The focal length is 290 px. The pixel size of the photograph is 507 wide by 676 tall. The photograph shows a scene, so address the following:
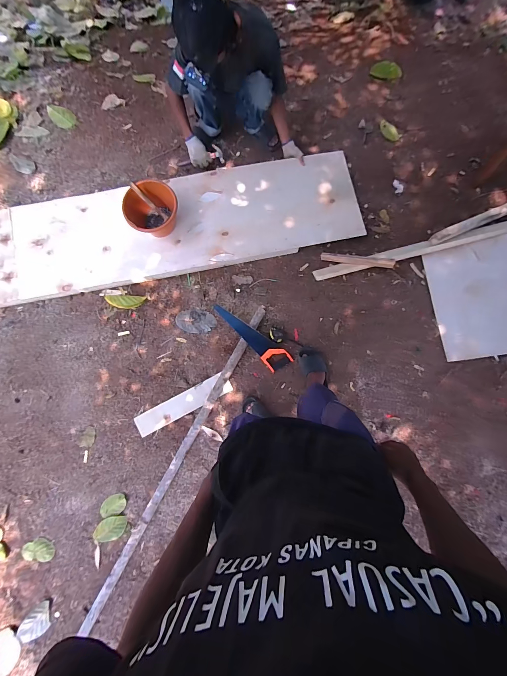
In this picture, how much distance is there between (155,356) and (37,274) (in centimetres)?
70.3

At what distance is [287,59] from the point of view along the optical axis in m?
1.779

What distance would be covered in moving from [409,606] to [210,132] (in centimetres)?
187.9

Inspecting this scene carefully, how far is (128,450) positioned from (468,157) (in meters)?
2.317

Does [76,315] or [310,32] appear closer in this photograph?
[76,315]

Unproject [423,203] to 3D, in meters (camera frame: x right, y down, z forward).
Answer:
(0.925, -0.730, 1.576)

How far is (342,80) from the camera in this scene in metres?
1.680

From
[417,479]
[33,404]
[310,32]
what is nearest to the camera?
[417,479]

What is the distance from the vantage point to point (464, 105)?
1.640 meters

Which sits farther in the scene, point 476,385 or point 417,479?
point 476,385

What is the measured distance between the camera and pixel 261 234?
1491mm

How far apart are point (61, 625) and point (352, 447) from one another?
162.0 centimetres

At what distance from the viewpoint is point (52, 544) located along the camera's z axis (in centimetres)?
129.7

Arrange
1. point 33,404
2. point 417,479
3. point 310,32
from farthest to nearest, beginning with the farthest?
point 310,32 → point 33,404 → point 417,479

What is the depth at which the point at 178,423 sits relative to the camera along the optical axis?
4.483 ft

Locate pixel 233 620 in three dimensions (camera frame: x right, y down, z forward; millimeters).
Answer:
(-14, 200, 205)

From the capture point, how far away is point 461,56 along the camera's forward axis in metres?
1.863

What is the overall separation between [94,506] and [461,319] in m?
1.963

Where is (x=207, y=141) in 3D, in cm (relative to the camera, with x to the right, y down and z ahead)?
(-25.2, -106.5, 157.1)

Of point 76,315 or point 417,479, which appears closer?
point 417,479

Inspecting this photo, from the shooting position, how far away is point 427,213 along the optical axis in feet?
5.158

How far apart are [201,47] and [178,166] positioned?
62.2 cm

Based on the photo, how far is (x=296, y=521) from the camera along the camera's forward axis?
293 mm
